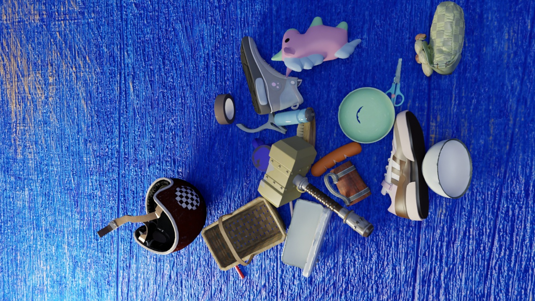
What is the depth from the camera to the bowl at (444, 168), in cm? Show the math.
Opposite edges: (449, 139), (449, 198)
Physical span parallel to the image plane: about 15.3 cm
Span in the image = 198 - 139 = 59 px
Focal length: about 380 px
Distance = focal length * physical span / span in the image = 380 * 15.3 / 59 = 98.5 cm
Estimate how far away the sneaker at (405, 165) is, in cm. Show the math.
Opposite edges: (405, 110), (405, 218)
Physical span parallel to the image plane: about 29.4 cm
Span in the image = 218 - 110 = 108 px
Distance = focal length * physical span / span in the image = 380 * 29.4 / 108 = 103.4 cm
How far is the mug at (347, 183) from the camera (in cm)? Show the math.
Opposite edges: (334, 168), (356, 202)
Physical span parallel to the image plane: about 11.6 cm
Span in the image = sqrt((356 - 334)^2 + (202 - 168)^2) = 40 px
Distance = focal length * physical span / span in the image = 380 * 11.6 / 40 = 110.2 cm
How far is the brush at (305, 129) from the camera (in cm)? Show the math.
Opposite edges: (310, 107), (310, 144)
Physical span parallel to the image plane: about 11.0 cm
Span in the image = 144 - 107 = 37 px
Distance = focal length * physical span / span in the image = 380 * 11.0 / 37 = 113.0 cm
